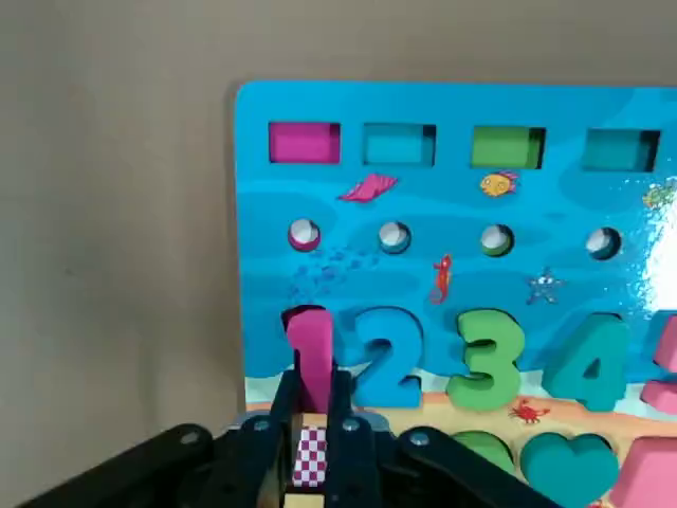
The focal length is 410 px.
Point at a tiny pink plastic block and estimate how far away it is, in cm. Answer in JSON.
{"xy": [297, 142], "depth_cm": 14.4}
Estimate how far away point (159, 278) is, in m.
0.160
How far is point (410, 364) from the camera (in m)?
0.154
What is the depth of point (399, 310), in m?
0.155
